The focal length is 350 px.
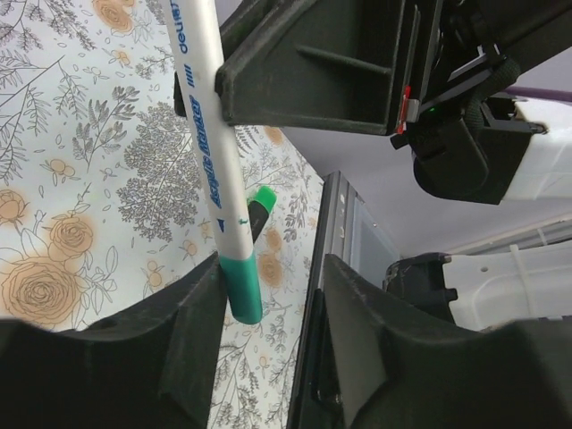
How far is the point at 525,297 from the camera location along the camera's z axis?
0.307m

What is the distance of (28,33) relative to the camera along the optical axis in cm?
26.4

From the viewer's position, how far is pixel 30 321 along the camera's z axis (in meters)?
0.198

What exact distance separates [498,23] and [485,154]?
7.5cm

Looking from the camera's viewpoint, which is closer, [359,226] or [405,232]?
[359,226]

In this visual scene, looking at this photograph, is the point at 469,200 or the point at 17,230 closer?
the point at 17,230

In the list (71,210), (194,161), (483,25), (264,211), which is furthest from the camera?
(264,211)

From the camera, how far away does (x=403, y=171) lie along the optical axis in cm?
60.6

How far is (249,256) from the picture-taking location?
0.387ft

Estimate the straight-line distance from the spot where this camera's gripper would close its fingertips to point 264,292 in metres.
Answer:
0.220

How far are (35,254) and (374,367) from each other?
22.1cm

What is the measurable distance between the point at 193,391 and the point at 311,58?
105 mm

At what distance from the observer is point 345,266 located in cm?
12.1

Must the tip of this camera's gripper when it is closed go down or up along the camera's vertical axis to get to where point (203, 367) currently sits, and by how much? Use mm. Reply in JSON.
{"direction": "down", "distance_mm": 26}

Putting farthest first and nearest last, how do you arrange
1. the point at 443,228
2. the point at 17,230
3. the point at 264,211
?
the point at 443,228 → the point at 264,211 → the point at 17,230

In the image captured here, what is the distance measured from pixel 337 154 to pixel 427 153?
1.271ft

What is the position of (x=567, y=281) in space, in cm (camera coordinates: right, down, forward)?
(24.4, 5.4, 29.3)

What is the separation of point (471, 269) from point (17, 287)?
0.367m

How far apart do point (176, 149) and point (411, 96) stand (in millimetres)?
249

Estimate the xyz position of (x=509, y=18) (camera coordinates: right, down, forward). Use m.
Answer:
(0.122, -0.105, 0.183)

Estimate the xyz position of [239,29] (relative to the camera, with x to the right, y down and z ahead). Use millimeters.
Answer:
(-12, -56, 104)

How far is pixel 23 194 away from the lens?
8.65 inches

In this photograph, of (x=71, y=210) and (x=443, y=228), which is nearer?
(x=71, y=210)

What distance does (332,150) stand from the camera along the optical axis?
0.600 m

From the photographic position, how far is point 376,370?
0.069 meters

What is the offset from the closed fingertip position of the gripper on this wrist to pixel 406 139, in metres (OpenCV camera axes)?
(0.083, -0.068, 0.076)

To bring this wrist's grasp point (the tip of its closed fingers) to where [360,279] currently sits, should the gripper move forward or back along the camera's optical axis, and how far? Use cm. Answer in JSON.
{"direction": "back", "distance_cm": 4.1}
